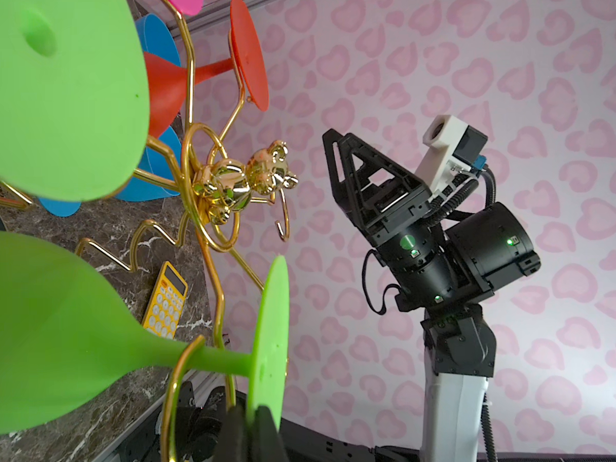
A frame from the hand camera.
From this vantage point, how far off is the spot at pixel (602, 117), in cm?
74.0cm
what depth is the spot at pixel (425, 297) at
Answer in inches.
16.1in
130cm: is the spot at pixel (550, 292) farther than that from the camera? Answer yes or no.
no
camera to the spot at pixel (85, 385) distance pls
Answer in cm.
10.3cm
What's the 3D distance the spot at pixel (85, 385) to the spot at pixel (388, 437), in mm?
844mm
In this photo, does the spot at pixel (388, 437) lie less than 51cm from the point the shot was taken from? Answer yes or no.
no
